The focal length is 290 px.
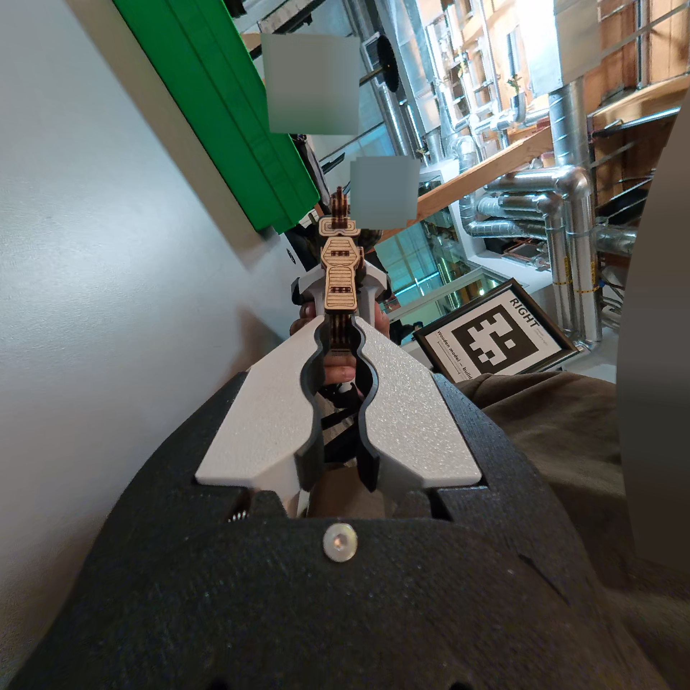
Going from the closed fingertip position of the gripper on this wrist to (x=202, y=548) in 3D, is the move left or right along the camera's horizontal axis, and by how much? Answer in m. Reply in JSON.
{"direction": "left", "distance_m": 0.024}

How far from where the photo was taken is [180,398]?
0.138m

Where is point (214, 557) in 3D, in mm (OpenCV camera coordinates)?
(-22, 35, 48)

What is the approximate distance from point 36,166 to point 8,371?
0.325ft

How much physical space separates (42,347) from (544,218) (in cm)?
314.1

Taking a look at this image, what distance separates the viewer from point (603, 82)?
7.769 ft

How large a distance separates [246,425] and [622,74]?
388.0cm

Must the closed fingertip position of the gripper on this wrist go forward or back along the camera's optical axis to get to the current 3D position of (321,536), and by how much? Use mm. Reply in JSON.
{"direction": "back", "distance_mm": 102}

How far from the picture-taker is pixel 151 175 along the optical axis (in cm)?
21.0

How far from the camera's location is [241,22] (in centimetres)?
371.3

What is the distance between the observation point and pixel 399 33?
3.829m

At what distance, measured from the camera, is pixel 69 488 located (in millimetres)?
83

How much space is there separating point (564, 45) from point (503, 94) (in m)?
1.546

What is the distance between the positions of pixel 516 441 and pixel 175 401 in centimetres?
31.7

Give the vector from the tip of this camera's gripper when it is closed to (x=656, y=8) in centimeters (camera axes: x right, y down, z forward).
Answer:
(213.2, -228.5, 182.7)

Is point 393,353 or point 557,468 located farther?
point 557,468

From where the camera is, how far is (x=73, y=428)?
9.1cm

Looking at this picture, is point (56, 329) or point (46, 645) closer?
point (46, 645)

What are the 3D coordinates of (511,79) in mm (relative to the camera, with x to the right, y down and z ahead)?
(1318, -2095, 2285)

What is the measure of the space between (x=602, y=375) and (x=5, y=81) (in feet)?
11.326

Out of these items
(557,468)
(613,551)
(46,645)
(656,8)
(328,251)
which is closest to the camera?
(46,645)

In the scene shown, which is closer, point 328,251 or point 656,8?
point 328,251

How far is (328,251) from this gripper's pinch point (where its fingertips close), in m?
0.036

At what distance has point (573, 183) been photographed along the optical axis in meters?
2.061

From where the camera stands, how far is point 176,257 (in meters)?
0.191

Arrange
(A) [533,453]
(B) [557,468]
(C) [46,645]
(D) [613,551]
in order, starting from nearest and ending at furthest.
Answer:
(C) [46,645] → (D) [613,551] → (B) [557,468] → (A) [533,453]

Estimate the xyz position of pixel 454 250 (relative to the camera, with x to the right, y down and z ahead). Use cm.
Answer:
(187.7, -161.9, 495.0)
